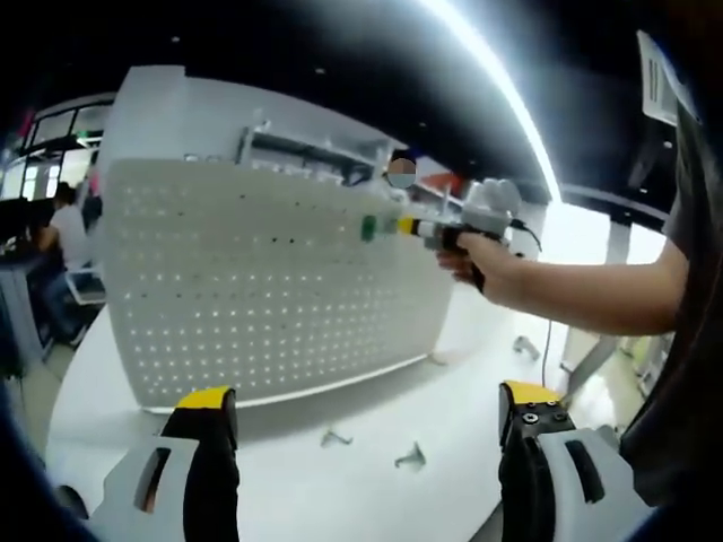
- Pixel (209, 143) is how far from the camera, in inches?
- 74.8 inches
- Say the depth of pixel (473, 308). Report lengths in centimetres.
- 121.0 centimetres
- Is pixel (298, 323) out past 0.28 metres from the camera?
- Yes
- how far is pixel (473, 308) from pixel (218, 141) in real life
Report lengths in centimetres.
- 283.2 centimetres
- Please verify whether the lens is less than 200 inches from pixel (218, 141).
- Yes
